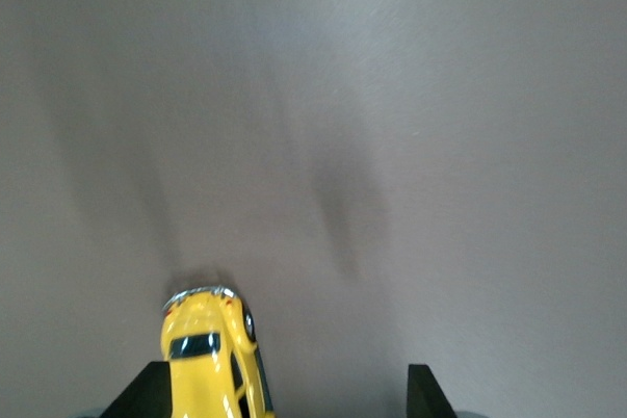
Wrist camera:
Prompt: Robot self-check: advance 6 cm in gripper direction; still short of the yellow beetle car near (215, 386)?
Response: No.

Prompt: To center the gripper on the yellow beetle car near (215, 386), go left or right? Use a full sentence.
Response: Relative to my fingers, the yellow beetle car near (215, 386) is on my left.

